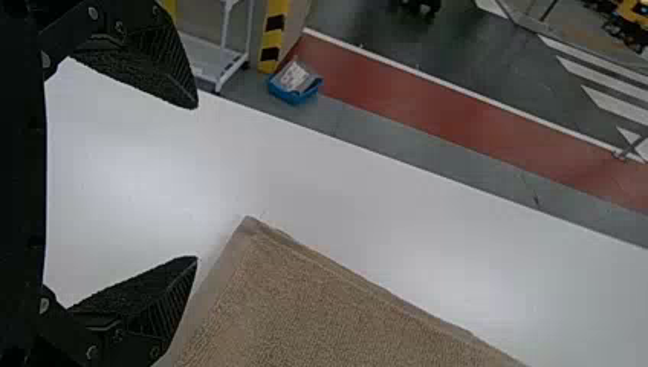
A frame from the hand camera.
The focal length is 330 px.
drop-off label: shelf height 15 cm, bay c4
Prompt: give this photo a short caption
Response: robot gripper beside a tan cloth

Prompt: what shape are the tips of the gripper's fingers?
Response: they're wedge-shaped, narrowing toward the end.

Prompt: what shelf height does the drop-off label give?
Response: 15 cm

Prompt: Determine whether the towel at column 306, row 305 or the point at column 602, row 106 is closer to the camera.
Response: Comparing how far the towel at column 306, row 305 and the point at column 602, row 106 are from the camera, the nearer is the towel at column 306, row 305.

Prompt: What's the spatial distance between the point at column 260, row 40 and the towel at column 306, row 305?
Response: The Euclidean distance from the point at column 260, row 40 to the towel at column 306, row 305 measures 6.3 ft.

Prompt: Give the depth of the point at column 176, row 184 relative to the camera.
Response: From the look of it, the point at column 176, row 184 is 1.0 ft from the camera.

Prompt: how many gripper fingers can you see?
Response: there are two gripper fingers in view.

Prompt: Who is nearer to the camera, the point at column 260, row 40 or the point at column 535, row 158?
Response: For the point at column 260, row 40 versus the point at column 535, row 158, closer to the camera is the point at column 260, row 40.

